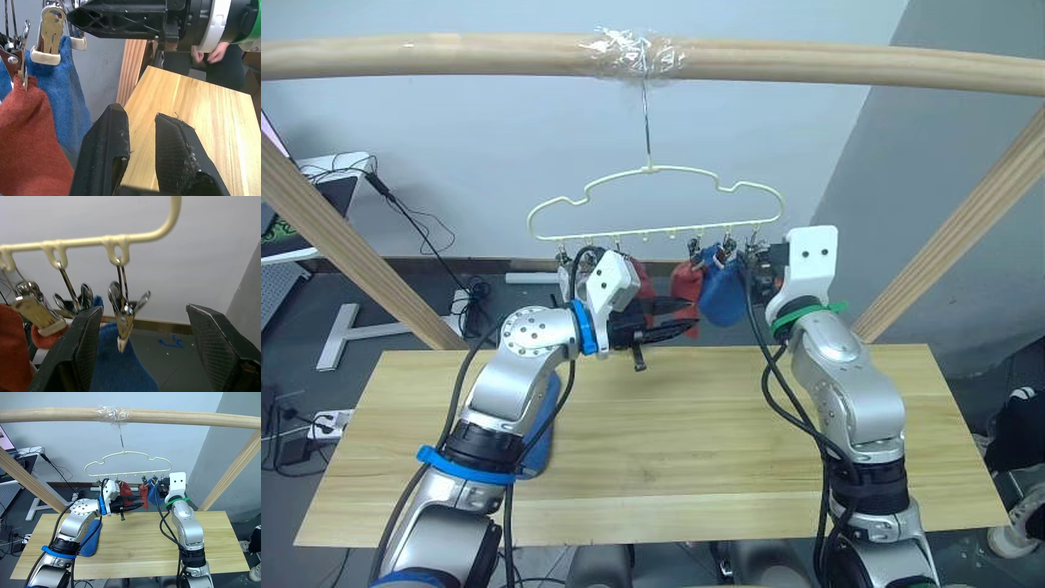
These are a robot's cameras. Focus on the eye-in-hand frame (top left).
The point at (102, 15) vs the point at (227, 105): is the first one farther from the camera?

nope

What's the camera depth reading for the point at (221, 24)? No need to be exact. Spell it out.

thirteen centimetres

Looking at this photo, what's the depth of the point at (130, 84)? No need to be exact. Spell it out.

fifty-two centimetres

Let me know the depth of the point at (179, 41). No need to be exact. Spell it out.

fourteen centimetres

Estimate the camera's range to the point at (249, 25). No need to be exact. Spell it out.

thirteen centimetres

